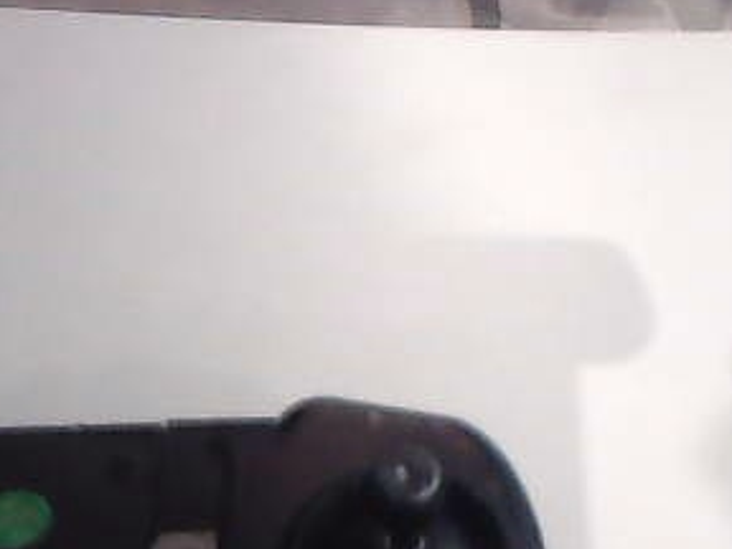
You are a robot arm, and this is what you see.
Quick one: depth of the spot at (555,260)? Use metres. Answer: About 0.245 metres.
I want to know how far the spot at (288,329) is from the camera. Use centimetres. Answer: About 23.2 centimetres.
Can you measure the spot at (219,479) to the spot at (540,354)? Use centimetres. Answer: About 7.8 centimetres.
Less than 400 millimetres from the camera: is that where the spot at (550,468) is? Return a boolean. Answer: True
